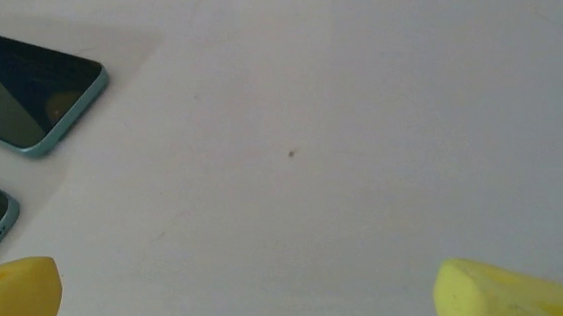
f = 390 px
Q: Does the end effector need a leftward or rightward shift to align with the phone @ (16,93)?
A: Going by the photo, left.
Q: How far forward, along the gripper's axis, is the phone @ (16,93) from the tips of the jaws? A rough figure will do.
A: The phone @ (16,93): 16 cm.
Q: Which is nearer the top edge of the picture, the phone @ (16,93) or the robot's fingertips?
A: The phone @ (16,93) is nearer the top of the picture than the robot's fingertips.
